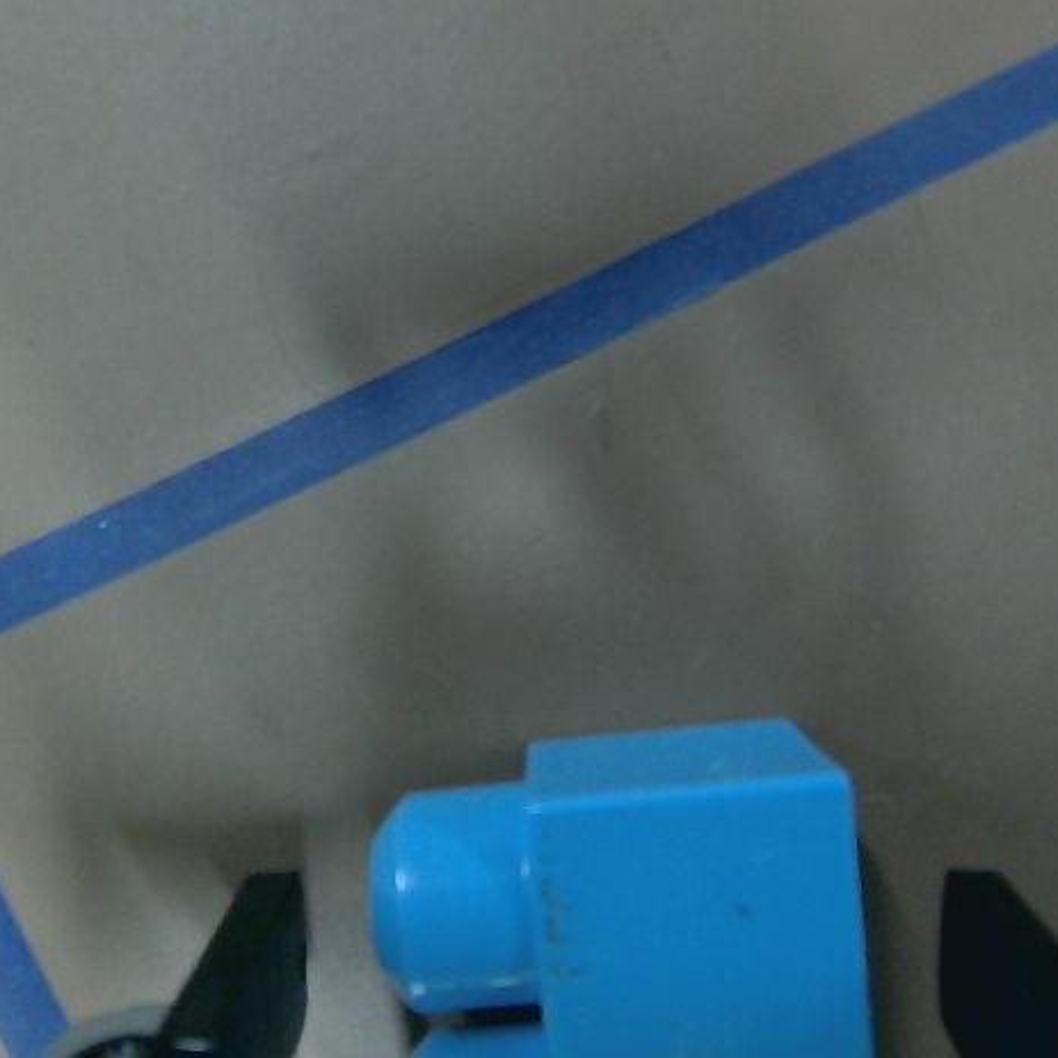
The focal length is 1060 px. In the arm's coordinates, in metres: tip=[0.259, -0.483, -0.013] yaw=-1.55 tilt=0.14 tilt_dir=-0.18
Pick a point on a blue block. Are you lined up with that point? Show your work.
Blue block: pixel (679, 899)
Going straight down, the gripper lands at: (629, 893)
Offset right in the picture ≈ 0.001 m
Offset up in the picture ≈ 0.014 m
Picture right, in the arm's axes = (cos(yaw), sin(yaw)) = (cos(-1.55), sin(-1.55)) = (0.021, -1.000)
Picture up, in the arm's axes = (-sin(yaw), cos(yaw)) = (1.000, 0.021)
Move = offset right × picture right + offset up × picture up = 0.001 × (0.021, -1.000) + 0.014 × (1.000, 0.021) = (0.014, -0.001) m
Target = tip + move = (0.259, -0.483) + (0.014, -0.001) = (0.273, -0.484) m
Length of the move = √(0.014² + (-0.001)²) = 0.014 m
Lined up (within 0.02 m)? 0.014 < 0.02, so yes
